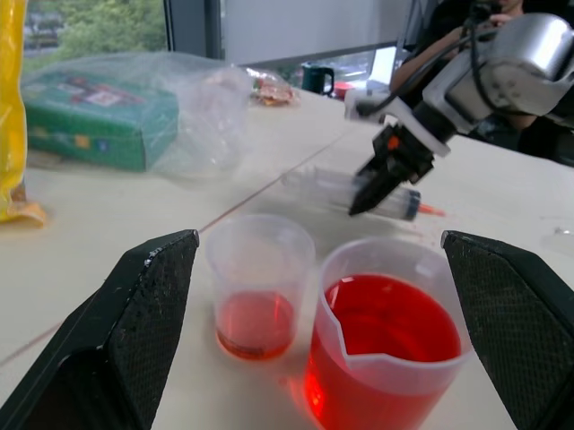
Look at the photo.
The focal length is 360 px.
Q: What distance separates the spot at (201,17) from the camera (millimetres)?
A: 997 millimetres.
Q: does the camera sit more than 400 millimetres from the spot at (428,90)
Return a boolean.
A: False
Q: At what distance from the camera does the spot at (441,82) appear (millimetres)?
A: 318 millimetres.
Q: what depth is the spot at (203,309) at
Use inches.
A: 11.3 inches.
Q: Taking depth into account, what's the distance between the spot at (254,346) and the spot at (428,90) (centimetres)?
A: 27.1 centimetres.
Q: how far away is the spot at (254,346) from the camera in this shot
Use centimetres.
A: 24.7 centimetres.
